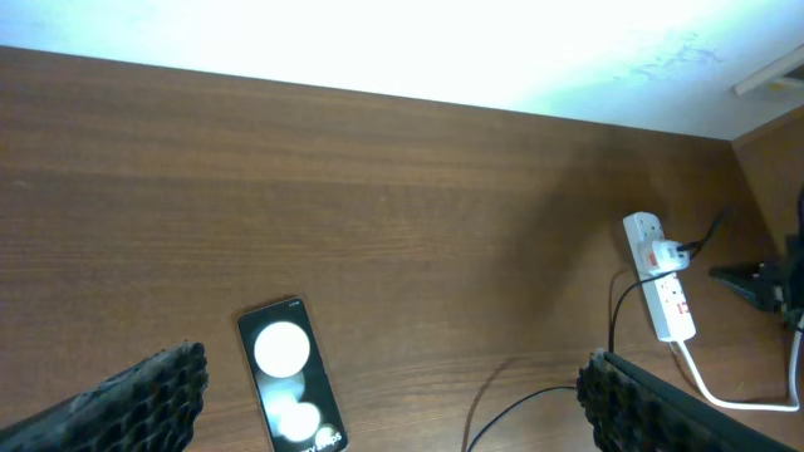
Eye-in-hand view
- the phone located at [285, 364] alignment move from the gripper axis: 12.2 cm left, 24.6 cm down.
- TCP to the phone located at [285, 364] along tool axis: 24.8 cm.
